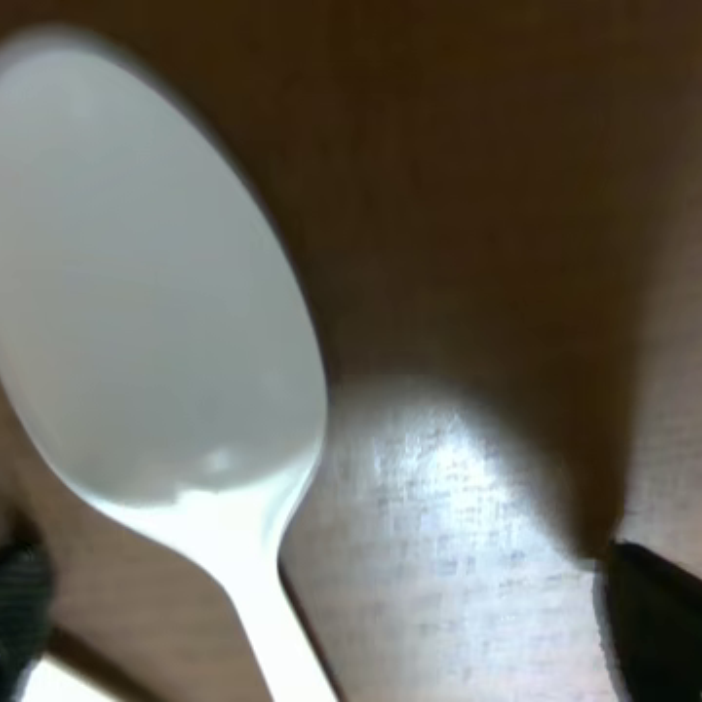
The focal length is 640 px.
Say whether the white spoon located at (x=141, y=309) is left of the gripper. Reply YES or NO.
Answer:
YES
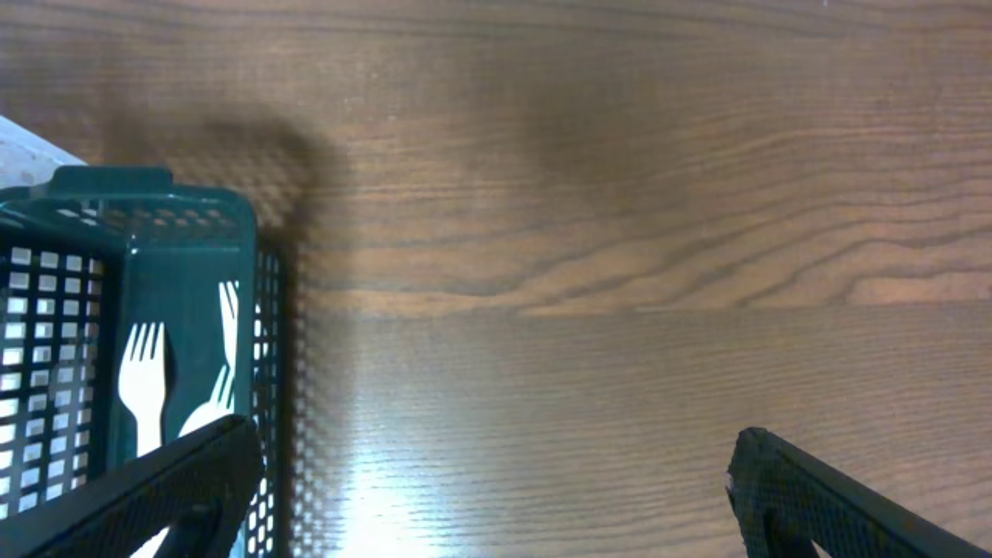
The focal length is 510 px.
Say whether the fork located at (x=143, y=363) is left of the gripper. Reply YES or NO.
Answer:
YES
